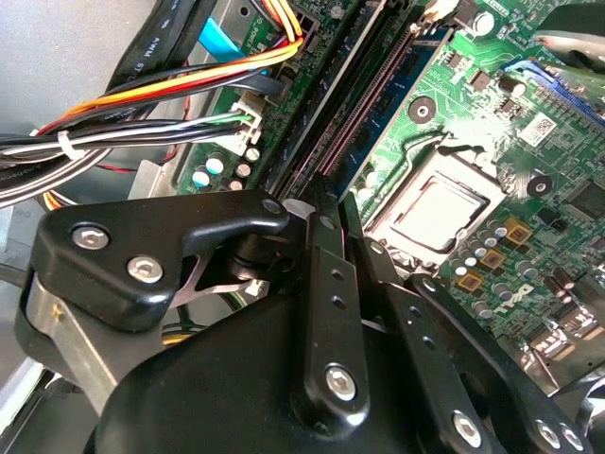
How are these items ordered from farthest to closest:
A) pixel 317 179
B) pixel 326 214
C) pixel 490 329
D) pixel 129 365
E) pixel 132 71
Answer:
1. pixel 490 329
2. pixel 317 179
3. pixel 326 214
4. pixel 132 71
5. pixel 129 365

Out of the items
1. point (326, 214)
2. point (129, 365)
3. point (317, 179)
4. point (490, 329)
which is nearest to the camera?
point (129, 365)

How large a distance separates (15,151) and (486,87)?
17.5 centimetres

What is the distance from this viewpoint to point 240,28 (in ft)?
0.50

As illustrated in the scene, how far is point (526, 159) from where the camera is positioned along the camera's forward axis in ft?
0.58

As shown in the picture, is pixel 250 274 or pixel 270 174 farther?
pixel 270 174

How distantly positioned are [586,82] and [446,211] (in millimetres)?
79

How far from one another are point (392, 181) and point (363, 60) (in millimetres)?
59

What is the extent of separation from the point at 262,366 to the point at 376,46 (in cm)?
12.6

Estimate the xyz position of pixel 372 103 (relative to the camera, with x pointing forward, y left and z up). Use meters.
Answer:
(0.156, -0.030, 0.050)

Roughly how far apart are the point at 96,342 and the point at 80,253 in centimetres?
1.7

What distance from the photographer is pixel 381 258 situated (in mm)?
127

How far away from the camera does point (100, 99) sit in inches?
4.38

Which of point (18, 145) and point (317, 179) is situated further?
point (317, 179)

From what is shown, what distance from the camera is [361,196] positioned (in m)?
0.18

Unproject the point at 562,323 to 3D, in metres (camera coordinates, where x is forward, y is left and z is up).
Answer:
(0.229, -0.162, -0.062)

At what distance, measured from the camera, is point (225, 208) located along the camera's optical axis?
10.4 centimetres

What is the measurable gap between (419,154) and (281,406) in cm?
13.9

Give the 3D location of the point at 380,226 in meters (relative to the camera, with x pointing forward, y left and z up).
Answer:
(0.191, -0.040, -0.001)

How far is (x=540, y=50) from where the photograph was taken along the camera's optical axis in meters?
0.15

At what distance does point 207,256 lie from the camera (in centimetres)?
9.9

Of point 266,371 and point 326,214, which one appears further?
point 326,214

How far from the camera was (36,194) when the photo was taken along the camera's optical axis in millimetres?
122
